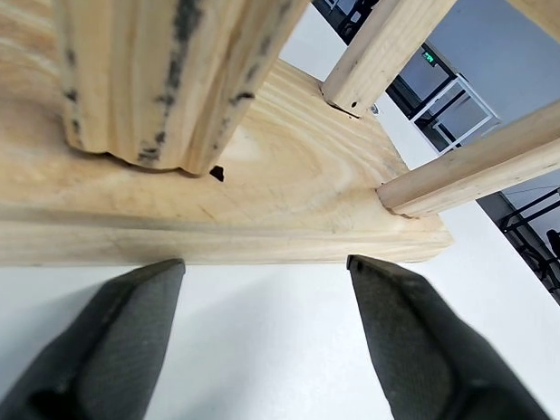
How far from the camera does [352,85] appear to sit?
0.21 m

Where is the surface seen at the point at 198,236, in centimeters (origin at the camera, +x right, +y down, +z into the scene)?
(-2.7, 0.9, 9.1)

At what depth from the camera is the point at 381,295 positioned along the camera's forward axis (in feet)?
0.25

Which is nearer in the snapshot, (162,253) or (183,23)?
(183,23)

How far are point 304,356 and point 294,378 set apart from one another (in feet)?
0.04

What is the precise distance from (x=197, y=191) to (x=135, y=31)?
0.149 feet

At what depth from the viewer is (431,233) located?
183 millimetres

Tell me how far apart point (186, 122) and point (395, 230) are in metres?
0.13

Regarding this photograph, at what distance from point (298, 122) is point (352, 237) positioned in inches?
3.17

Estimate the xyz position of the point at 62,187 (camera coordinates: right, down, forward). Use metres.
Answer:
(-0.057, -0.006, 0.072)

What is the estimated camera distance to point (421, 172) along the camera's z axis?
0.16 metres

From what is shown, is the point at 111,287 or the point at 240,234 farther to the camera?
the point at 240,234

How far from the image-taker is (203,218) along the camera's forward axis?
0.294ft

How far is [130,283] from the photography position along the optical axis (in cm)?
6.5

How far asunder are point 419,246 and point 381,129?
4.77 inches

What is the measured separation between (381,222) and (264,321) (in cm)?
8.7

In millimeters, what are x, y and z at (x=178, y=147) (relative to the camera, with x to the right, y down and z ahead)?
(-31, -19, 85)

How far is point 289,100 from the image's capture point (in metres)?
0.19

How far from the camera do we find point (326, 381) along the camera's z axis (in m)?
0.11

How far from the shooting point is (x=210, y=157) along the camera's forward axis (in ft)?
0.29

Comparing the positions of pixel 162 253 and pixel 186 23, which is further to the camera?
pixel 162 253
